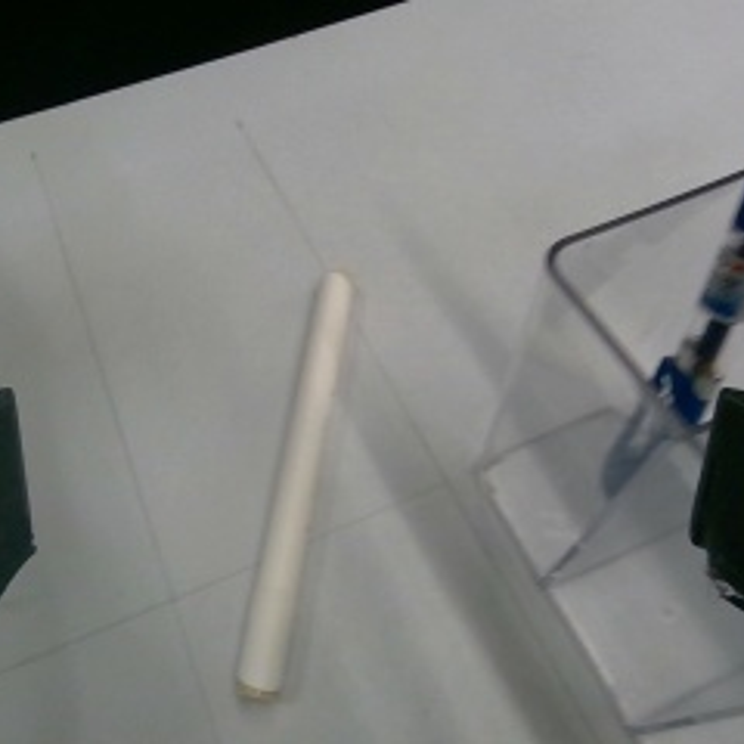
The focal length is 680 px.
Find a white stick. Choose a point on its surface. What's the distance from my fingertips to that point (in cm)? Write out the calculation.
Where the fingertips would meet: at (349, 410), depth ≈ 11.2 cm
White stick: at (261, 658), depth ≈ 18.1 cm
Forward = object depth - fingertip depth = 18.1 - 11.2 = 6.9 cm
Right of the fingertips ≈ -1.8 cm
Down from the fingertips ≈ 7.1 cm
Distance = sqrt(forward^2 + right^2 + down^2) = sqrt(6.9^2 + (-1.8)^2 + 7.1^2) = 10.1 cm
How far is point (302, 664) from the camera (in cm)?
18.9
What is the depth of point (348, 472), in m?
0.219
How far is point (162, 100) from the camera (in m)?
0.330
